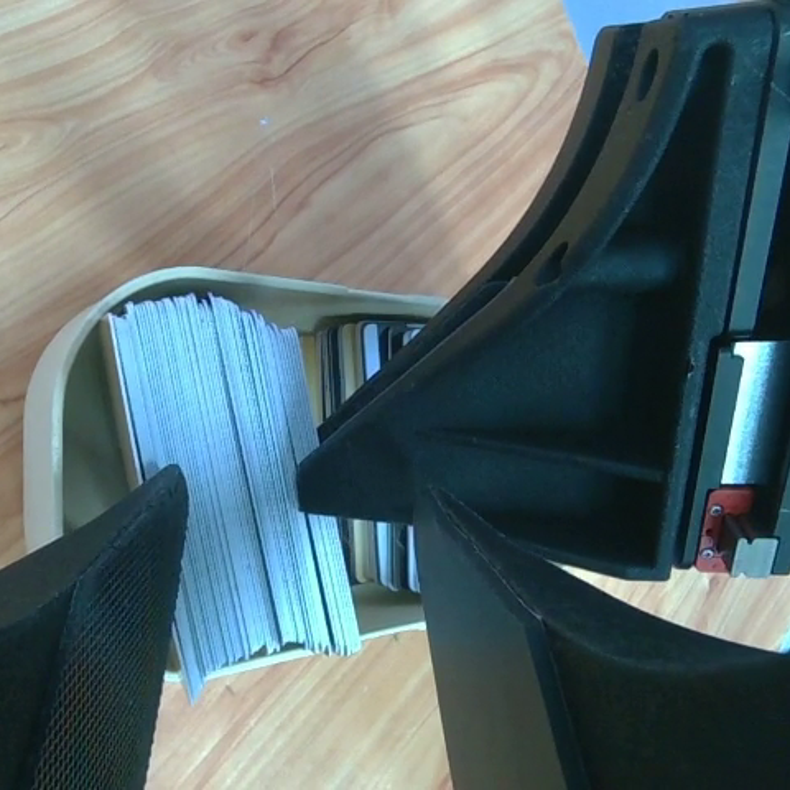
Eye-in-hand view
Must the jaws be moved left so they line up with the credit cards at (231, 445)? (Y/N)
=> Y
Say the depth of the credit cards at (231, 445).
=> Roughly 16.4 centimeters from the viewpoint.
